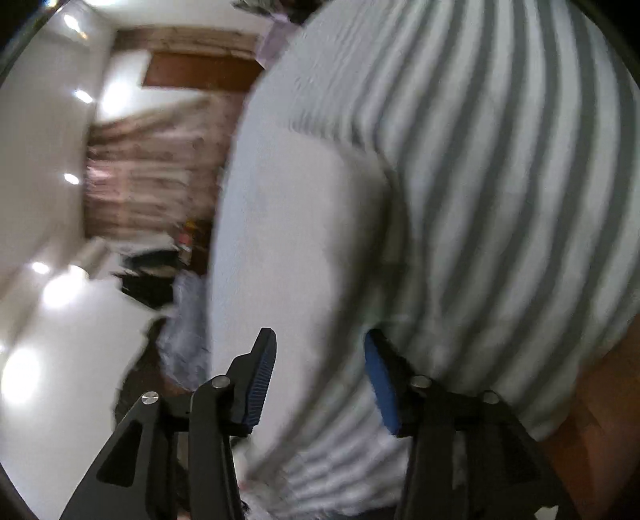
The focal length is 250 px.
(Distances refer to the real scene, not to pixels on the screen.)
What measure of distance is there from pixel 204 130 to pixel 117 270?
80.54 inches

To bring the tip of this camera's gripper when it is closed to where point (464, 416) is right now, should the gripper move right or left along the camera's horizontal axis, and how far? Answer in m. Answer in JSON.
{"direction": "right", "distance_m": 0.046}

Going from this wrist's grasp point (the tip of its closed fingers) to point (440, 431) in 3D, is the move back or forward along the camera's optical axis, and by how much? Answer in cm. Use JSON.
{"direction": "back", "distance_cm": 7.5}

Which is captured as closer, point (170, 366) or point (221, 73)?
point (170, 366)

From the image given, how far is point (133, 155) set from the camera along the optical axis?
229.1 centimetres

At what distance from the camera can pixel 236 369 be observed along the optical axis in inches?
3.32

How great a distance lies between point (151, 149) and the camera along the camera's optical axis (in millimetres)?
2352

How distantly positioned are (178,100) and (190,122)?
39.3 cm

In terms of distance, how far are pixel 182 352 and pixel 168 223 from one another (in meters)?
2.483

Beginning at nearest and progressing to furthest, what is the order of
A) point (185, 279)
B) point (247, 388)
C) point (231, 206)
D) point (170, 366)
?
point (247, 388), point (231, 206), point (170, 366), point (185, 279)

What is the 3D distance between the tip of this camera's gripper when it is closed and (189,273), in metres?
1.807

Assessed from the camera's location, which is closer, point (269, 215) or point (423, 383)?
point (423, 383)

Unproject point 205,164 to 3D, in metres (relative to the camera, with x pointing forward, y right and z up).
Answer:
(2.727, -1.465, 1.384)

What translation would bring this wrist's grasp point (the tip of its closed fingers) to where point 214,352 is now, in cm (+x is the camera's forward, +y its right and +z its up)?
(76.0, -42.1, -28.7)

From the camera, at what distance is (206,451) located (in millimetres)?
45

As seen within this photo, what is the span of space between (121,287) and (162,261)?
63.2 cm

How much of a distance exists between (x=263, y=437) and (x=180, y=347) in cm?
116.5

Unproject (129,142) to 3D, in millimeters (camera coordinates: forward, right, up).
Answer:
(2185, -2491, 1694)

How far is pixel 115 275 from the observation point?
2.159 meters

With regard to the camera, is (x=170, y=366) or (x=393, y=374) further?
(x=170, y=366)

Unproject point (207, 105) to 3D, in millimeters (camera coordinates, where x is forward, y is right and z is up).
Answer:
(2357, -1417, 2089)

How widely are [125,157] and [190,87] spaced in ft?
4.130

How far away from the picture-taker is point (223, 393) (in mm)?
70

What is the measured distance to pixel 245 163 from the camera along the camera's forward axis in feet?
1.867

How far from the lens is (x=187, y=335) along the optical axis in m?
1.152

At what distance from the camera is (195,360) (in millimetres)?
1174

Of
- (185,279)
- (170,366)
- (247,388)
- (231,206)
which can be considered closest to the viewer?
(247,388)
